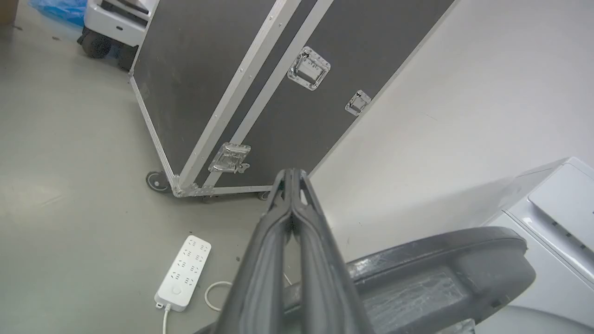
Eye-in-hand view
<question>Locate a big black case with one point. Answer in JSON.</question>
<answer>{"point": [260, 83]}</answer>
<question>Is the camera closer to point <54, 146> than to point <160, 292>? Answer in JSON.</question>
<answer>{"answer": false}</answer>
<question>Point <190, 60> to point <244, 207>, how far (centimeters)? Roughly is fine. Answer in JSON.</question>
<answer>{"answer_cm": 71}</answer>
